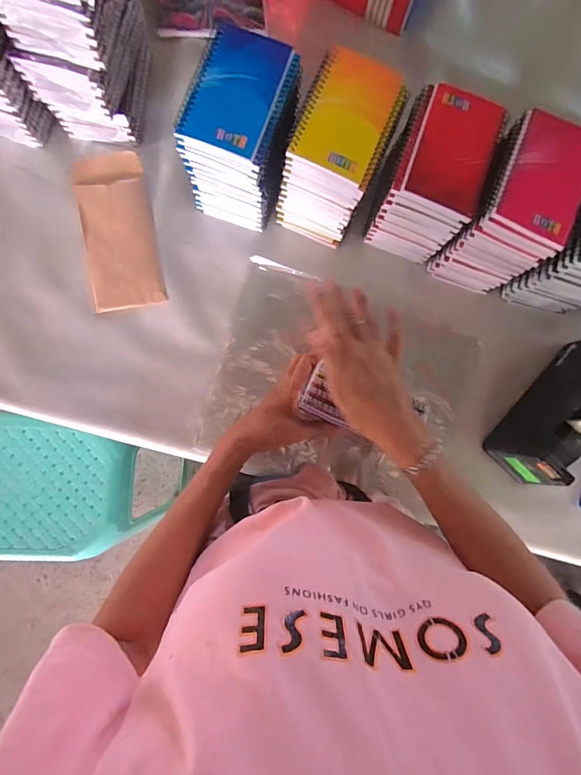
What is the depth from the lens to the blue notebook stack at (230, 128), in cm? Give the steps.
Opposite edges: (254, 32), (213, 217)
Real size across the line of sight ≈ 22.4 cm
Size in the image = sqrt((254 - 213)^2 + (217 - 32)^2) = 189 px
Focal length ≈ 380 px
Distance from the camera = focal length * real size / size in the image = 380 * 22.4 / 189 = 45.0 cm
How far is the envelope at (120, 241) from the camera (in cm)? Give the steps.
Opposite edges: (104, 151), (131, 308)
Real size across the line of sight ≈ 20.5 cm
Size in the image = sqrt((131 - 104)^2 + (308 - 151)^2) = 159 px
Distance from the camera = focal length * real size / size in the image = 380 * 20.5 / 159 = 49.0 cm
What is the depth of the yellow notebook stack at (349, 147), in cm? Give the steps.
Opposite edges: (374, 59), (300, 235)
Real size across the line of sight ≈ 22.7 cm
Size in the image = sqrt((374 - 300)^2 + (235 - 59)^2) = 191 px
Distance from the camera = focal length * real size / size in the image = 380 * 22.7 / 191 = 45.2 cm
